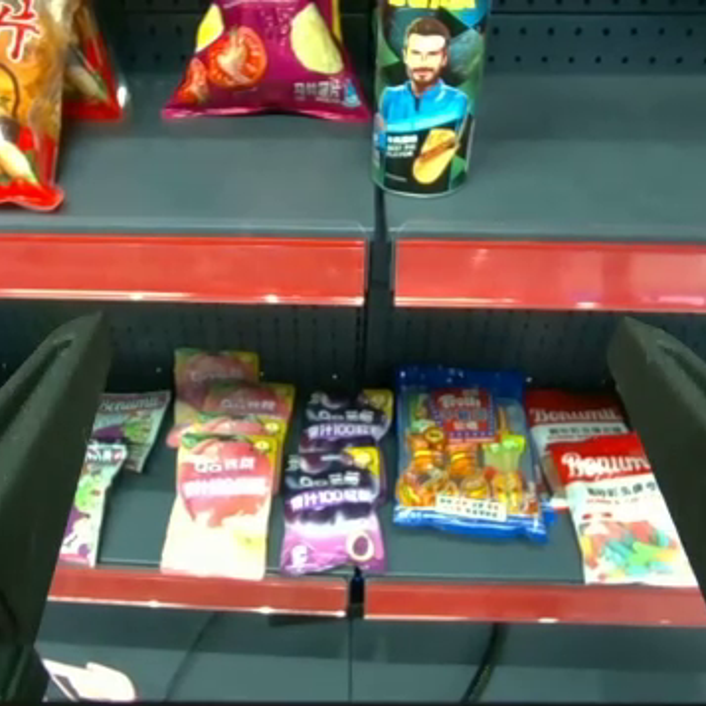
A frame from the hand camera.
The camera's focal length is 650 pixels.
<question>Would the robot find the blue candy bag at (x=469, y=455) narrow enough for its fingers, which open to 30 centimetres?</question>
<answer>yes</answer>
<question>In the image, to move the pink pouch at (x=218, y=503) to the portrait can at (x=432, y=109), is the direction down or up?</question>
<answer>up</answer>
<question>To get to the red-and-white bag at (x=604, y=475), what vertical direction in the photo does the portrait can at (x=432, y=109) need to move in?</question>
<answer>down</answer>
